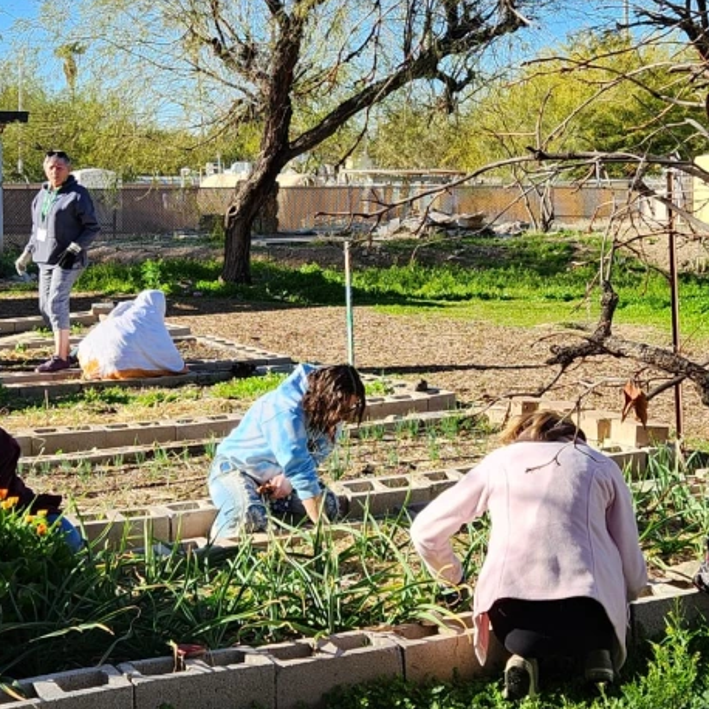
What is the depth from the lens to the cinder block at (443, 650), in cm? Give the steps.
Opposite edges: (403, 669), (482, 669)
Actual size parallel to the image plane ≈ 27.5 cm
Apparent size = 482 − 403 = 79 px
Focal length ≈ 1400 px
Depth = focal length × actual size / apparent size = 1400 × 27.5 / 79 = 487.3 cm
